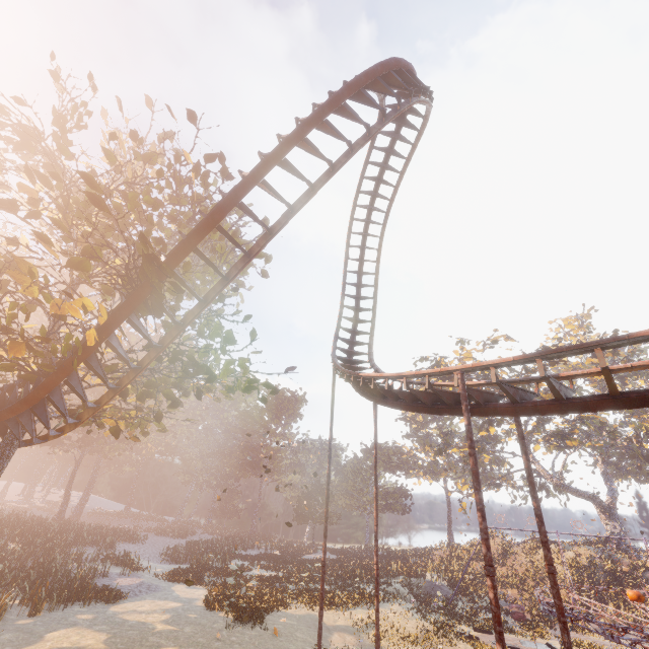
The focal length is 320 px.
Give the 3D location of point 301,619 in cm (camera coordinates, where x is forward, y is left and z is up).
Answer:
(1889, 133, -1715)

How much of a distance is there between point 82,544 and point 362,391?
38536 millimetres

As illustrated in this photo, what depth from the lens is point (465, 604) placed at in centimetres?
2875

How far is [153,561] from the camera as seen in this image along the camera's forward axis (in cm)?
3481

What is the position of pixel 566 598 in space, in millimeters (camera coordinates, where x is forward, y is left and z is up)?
(29156, -21731, -24646)

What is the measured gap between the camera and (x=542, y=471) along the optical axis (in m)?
39.1

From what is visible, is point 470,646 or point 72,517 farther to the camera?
point 72,517

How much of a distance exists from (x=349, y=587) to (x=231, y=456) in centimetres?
3946

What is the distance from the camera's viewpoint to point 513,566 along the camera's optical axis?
3669 cm

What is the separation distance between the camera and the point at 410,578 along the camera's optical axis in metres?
31.9

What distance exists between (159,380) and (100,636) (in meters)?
11.7

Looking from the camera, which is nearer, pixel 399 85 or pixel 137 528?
pixel 399 85

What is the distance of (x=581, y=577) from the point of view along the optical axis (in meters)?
30.7

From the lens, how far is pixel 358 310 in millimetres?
21219

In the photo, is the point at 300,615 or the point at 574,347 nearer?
the point at 574,347

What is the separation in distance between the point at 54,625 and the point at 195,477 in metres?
62.8

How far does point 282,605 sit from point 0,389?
19.8 meters

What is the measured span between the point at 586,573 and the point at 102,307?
44.4 metres

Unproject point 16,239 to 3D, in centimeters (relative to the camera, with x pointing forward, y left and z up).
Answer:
(962, 912, 251)

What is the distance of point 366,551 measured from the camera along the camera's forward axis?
51188 millimetres

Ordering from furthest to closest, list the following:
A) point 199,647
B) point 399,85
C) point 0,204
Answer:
point 199,647, point 399,85, point 0,204

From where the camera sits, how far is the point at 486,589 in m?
33.4

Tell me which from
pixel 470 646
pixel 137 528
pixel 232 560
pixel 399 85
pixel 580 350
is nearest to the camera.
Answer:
pixel 580 350
